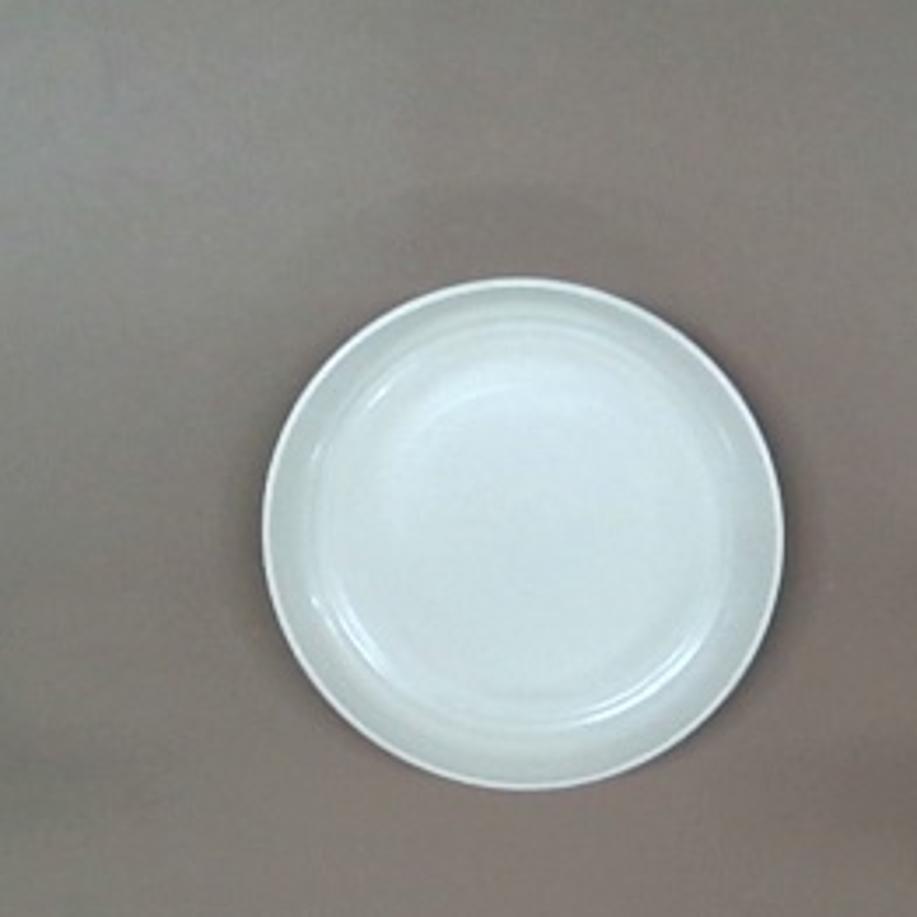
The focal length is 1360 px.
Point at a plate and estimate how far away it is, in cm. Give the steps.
Location: (526, 540)
Edges: (264, 533), (782, 533)
Apparent size = 782 − 264 = 518 px
Real size ≈ 19.9 cm
Distance = focal length × real size ÷ apparent size = 1360 × 19.9 ÷ 518 = 52.2 cm
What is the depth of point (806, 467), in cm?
53.5
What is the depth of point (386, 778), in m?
0.567
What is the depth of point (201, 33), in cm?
49.9
